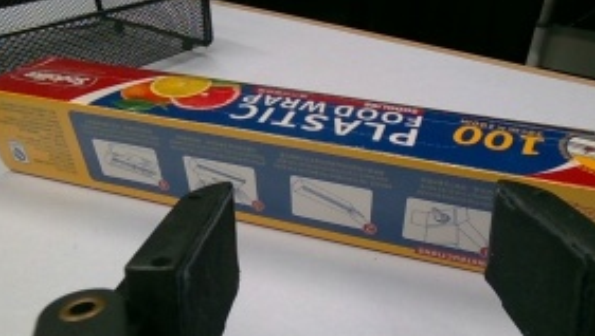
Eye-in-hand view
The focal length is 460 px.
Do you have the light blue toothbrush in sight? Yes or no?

no

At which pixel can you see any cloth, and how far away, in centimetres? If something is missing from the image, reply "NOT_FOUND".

NOT_FOUND

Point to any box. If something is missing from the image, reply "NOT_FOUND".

column 344, row 155

